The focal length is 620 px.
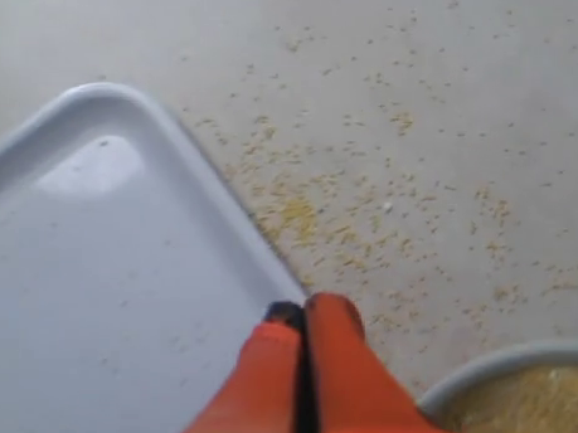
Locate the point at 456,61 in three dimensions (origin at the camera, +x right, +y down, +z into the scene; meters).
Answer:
(0.066, -0.061, 0.240)

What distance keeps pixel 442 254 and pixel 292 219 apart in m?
0.058

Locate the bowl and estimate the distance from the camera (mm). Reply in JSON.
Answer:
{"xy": [490, 370], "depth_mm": 179}

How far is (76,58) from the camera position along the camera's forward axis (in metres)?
0.250

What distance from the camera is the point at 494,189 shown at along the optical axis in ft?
0.770

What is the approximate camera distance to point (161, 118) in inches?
9.42

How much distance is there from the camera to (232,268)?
0.234 meters

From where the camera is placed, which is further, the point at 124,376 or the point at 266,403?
the point at 124,376

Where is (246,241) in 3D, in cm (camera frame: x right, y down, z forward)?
(-1.6, 0.9, 23.1)

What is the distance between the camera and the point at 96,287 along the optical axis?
23.7 centimetres

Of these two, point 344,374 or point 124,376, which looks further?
point 124,376

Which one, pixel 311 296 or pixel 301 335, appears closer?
pixel 301 335

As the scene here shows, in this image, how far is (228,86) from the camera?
245mm

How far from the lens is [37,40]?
25.2 cm

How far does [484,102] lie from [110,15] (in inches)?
6.05

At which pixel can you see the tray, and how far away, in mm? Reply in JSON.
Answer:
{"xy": [51, 322], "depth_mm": 237}

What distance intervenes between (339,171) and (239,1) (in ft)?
0.265

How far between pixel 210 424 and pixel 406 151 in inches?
6.95

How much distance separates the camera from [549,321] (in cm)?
22.9
